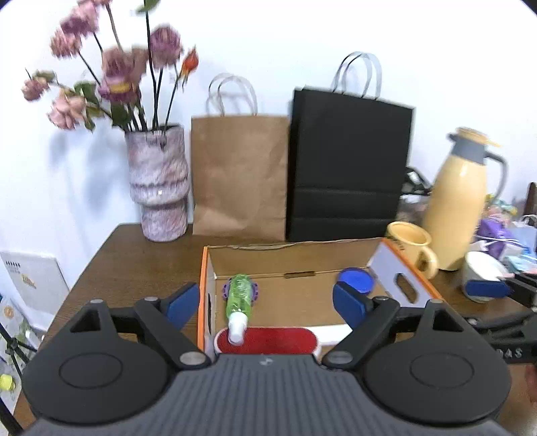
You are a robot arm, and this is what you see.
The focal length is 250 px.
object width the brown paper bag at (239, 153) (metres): 0.204
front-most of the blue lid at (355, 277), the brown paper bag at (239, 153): blue lid
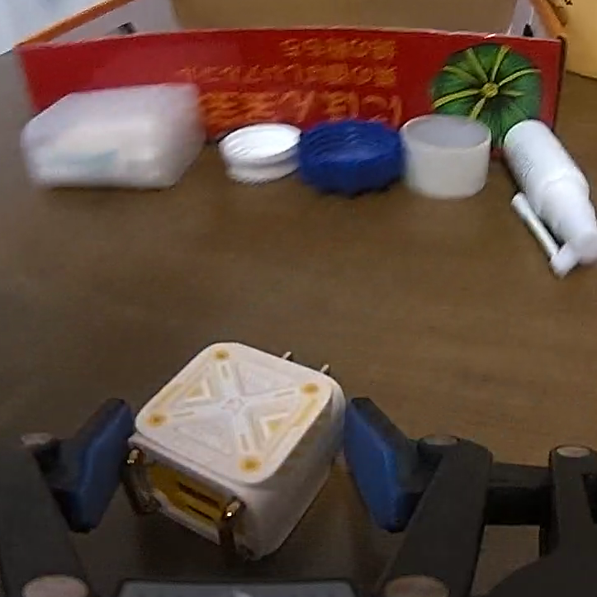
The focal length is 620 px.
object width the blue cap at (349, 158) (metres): 0.050
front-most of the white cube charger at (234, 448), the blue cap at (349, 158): white cube charger
